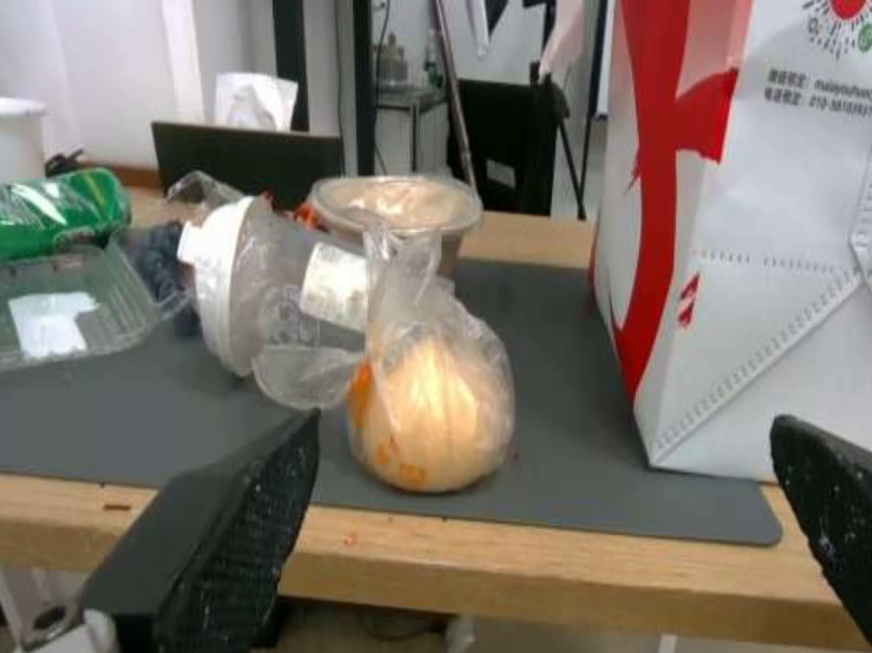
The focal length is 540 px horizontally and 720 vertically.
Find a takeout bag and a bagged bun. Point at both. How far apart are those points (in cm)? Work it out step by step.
Takeout bag: at (830, 224), depth ≈ 26.4 cm
Bagged bun: at (434, 406), depth ≈ 27.3 cm
Difference across the image ≈ 20.8 cm
Depth difference = 27.3 - 26.4 = 0.9 cm
Straight-line distance = √(difference across the image² + depth difference²) = √(20.8² + 0.9²) = 20.8 cm
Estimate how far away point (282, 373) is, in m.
0.32
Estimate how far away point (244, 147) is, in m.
0.73
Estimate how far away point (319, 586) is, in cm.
25.0
